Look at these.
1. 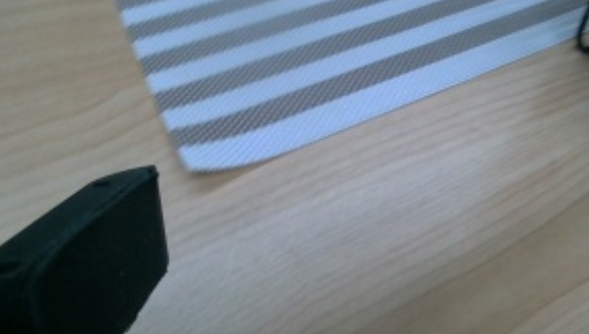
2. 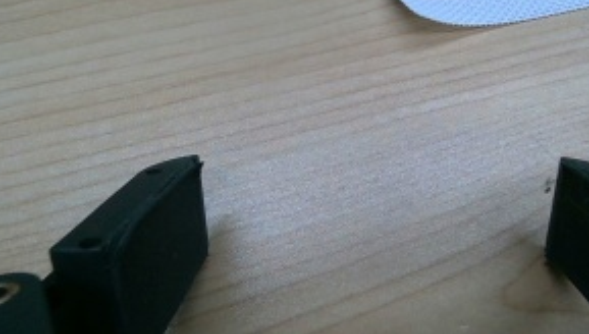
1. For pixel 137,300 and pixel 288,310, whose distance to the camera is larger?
Pixel 288,310.
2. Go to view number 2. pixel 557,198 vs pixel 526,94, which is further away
Pixel 526,94.
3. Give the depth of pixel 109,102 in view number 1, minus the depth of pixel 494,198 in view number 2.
71 millimetres.
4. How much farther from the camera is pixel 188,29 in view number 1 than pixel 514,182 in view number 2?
90 millimetres.
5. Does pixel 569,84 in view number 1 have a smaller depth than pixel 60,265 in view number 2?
No.
